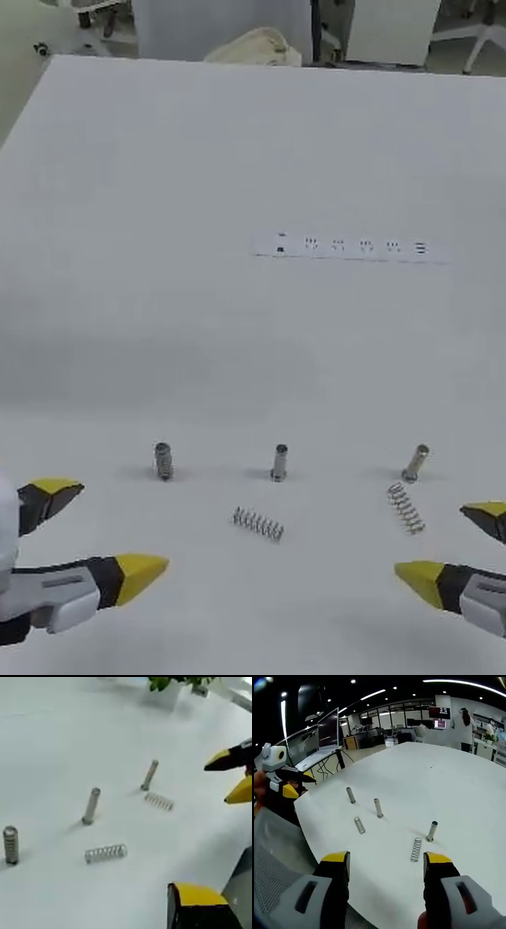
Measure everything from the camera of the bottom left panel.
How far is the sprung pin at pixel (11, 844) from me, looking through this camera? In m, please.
Roughly 0.220 m from the viewpoint.

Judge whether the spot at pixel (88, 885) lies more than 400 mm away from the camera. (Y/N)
N.

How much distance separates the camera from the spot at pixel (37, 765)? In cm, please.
The spot at pixel (37, 765) sits about 39.0 cm away.

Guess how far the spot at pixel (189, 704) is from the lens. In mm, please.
Roughly 1076 mm.

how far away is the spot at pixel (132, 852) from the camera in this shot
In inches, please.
12.4 in.

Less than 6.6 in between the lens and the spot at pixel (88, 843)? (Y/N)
N.

